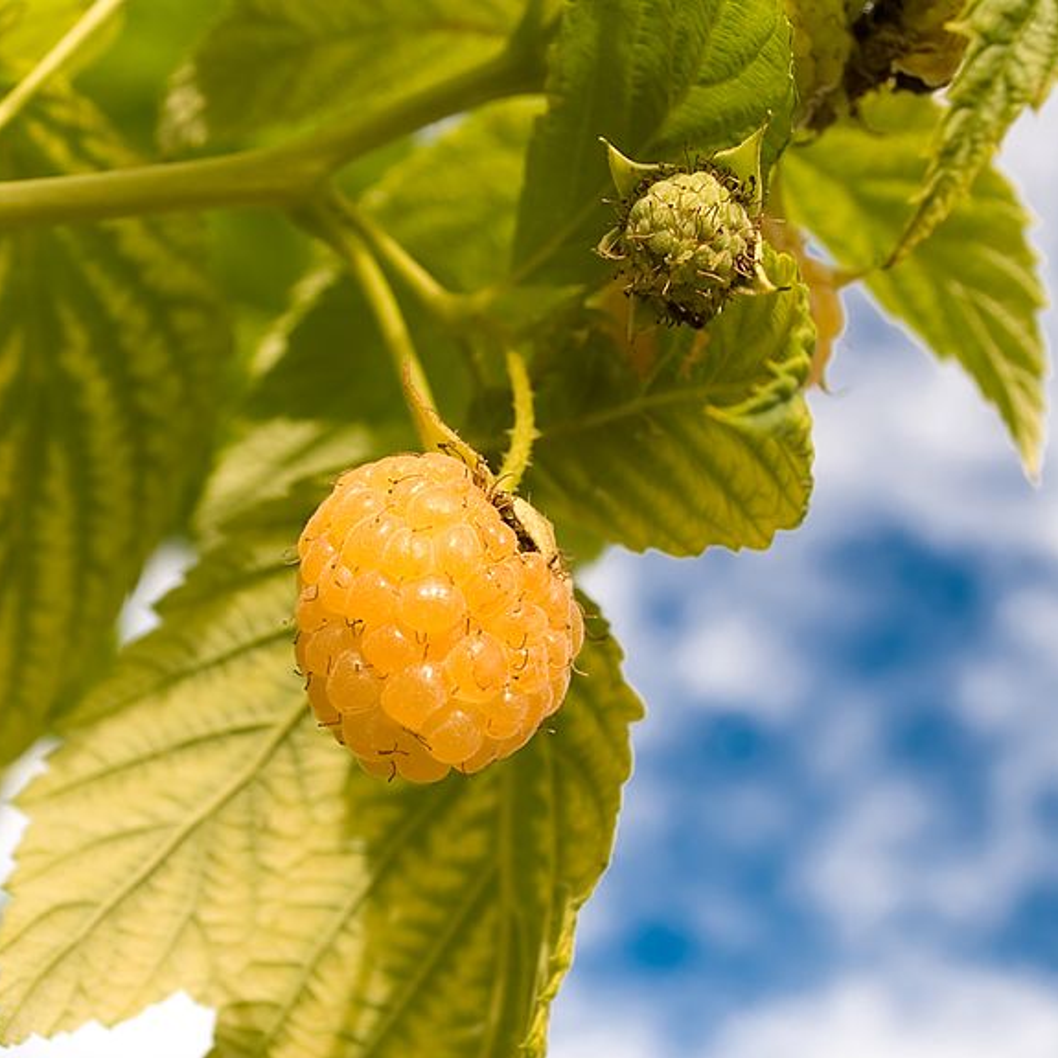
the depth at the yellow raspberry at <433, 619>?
15.0 cm
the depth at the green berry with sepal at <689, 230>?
14.7 cm
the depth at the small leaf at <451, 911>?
18.4 cm
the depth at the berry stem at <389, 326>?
17.1 cm
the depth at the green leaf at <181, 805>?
18.6 cm
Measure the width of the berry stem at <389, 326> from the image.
0.2 cm
